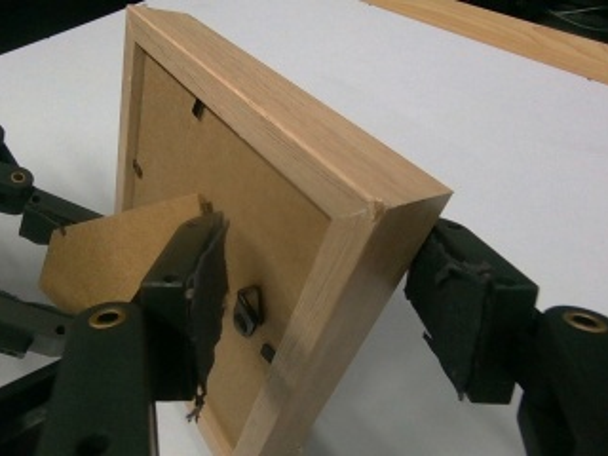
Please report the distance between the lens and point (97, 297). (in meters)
Estimated at 0.143 m.
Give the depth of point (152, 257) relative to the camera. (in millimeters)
129 mm from the camera.
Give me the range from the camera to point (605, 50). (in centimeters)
Maybe 35.8 cm.
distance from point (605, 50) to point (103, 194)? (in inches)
That's roughly 16.1 in.
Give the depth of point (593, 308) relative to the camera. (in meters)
It's roughly 0.187 m from the lens.
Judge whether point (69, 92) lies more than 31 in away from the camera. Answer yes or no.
no
